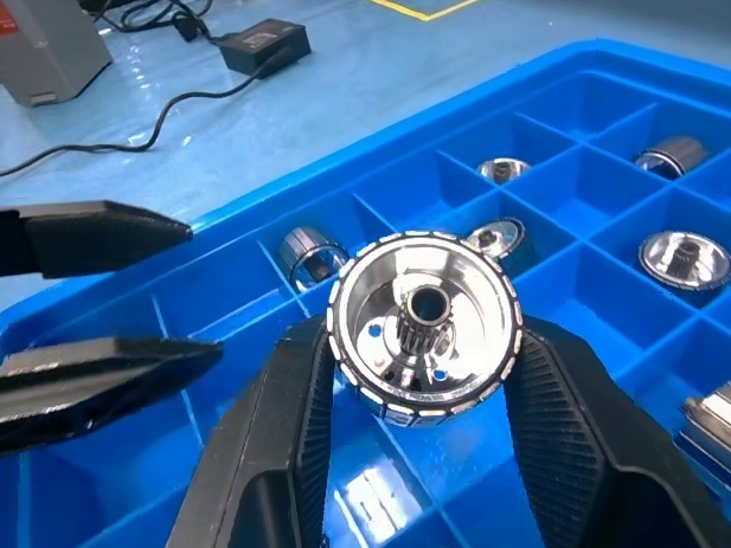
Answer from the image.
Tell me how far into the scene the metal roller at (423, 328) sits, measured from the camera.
3.5 inches.
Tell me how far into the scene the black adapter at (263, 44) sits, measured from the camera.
18.2 inches.
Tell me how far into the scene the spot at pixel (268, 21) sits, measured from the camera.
20.0 inches.
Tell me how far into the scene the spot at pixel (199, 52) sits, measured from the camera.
21.9 inches.
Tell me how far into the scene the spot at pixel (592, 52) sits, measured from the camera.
10.4 inches.
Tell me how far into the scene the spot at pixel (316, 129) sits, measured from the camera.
15.2 inches.
